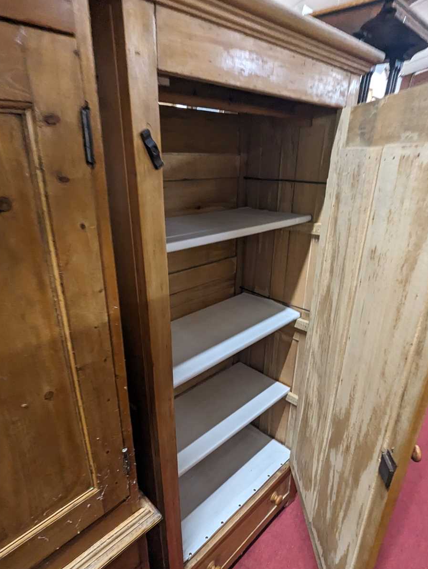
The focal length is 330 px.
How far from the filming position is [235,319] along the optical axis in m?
1.30

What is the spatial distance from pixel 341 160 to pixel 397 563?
1.67 m

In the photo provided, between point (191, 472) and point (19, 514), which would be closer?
point (19, 514)

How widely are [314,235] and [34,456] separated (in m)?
1.06

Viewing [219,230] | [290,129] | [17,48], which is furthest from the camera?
[290,129]

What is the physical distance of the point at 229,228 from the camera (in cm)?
98

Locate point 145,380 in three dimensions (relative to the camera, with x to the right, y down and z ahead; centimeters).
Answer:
(-16, 23, 76)

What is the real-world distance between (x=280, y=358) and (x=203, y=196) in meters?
0.78

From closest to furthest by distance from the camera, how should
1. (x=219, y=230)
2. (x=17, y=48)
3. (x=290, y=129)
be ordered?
(x=17, y=48), (x=219, y=230), (x=290, y=129)

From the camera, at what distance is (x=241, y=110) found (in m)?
1.02

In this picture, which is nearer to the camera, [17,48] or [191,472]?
[17,48]

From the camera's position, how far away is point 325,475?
112 cm

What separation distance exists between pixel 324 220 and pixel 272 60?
0.52 metres

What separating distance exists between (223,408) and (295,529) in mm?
744

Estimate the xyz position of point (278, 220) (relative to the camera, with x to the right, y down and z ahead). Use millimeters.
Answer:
(216, -208, 1111)

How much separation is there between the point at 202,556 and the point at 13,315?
114cm

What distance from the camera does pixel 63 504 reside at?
598 millimetres

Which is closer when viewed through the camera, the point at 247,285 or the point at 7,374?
the point at 7,374

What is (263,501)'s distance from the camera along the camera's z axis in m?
1.34

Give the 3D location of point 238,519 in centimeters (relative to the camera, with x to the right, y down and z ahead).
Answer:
(10, 93, 122)

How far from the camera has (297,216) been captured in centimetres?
121

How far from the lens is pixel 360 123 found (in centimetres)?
95

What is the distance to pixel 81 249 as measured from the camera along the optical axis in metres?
0.52
